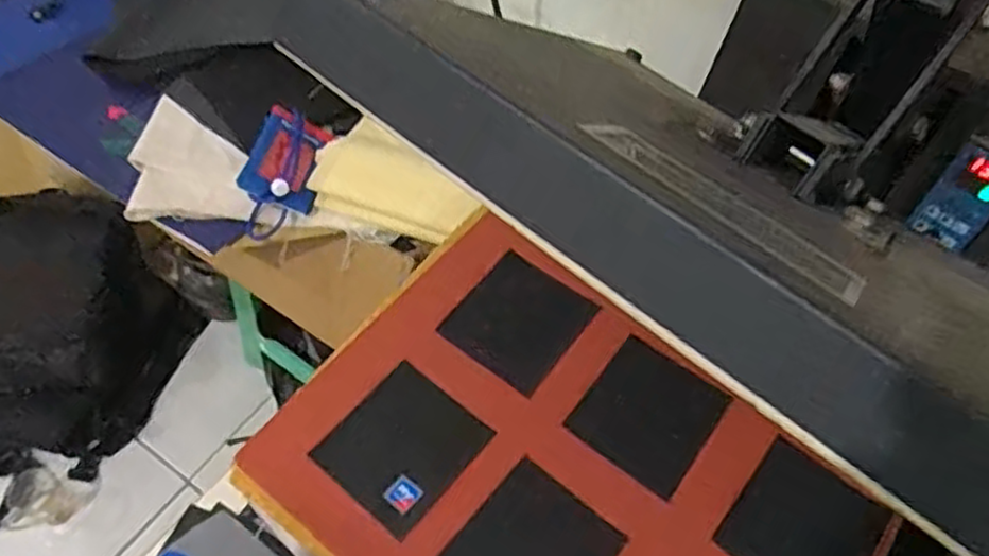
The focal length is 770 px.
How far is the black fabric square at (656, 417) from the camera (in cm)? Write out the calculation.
Edges: (593, 383), (698, 454)
True span: about 9.2 cm
Apparent span = sqrt((698 - 593)^2 + (454 - 383)^2) = 127 px
Depth = focal length * true span / apparent span = 770 * 9.2 / 127 = 55.8 cm
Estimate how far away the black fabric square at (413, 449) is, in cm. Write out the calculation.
Edges: (449, 395), (352, 498)
True span: about 9.9 cm
Apparent span = sqrt((449 - 352)^2 + (498 - 395)^2) = 141 px
Depth = focal length * true span / apparent span = 770 * 9.9 / 141 = 54.1 cm
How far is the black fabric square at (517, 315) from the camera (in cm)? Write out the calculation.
Edges: (472, 287), (562, 356)
True span: about 8.8 cm
Apparent span = sqrt((562 - 472)^2 + (356 - 287)^2) = 113 px
Depth = focal length * true span / apparent span = 770 * 8.8 / 113 = 60.0 cm
